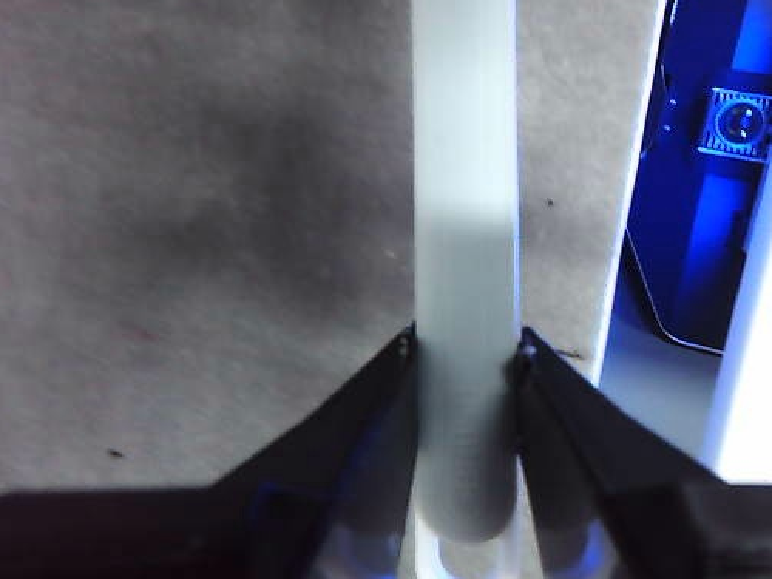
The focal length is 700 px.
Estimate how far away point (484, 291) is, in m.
0.117
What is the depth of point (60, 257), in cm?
24.0
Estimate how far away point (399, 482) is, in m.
0.112
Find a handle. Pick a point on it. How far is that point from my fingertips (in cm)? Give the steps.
Where the fingertips would meet: at (466, 352), depth ≈ 13.3 cm
Handle: at (459, 227), depth ≈ 11.7 cm
Forward = object depth − fingertip depth = 11.7 − 13.3 = -1.6 cm
Right of the fingertips ≈ -0.1 cm
Down from the fingertips ≈ -2.4 cm
Total distance = √(forward² + right² + down²) = √((-1.6)² + (-0.1)² + (-2.4)²) = 2.9 cm
